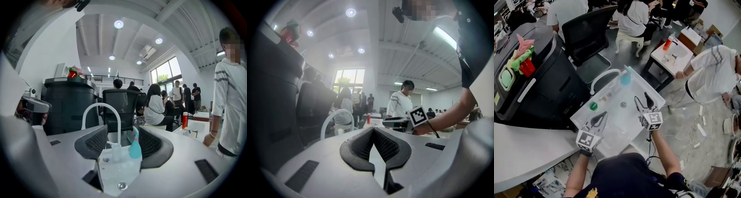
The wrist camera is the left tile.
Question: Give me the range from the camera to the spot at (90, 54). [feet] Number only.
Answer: 16.6

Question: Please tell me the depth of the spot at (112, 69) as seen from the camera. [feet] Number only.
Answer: 19.8

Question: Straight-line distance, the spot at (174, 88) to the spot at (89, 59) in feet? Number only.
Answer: 25.2

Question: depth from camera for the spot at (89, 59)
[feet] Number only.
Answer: 17.0

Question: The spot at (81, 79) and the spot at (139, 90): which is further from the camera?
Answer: spot at (139, 90)

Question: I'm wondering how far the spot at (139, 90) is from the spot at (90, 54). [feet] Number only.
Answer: 22.5

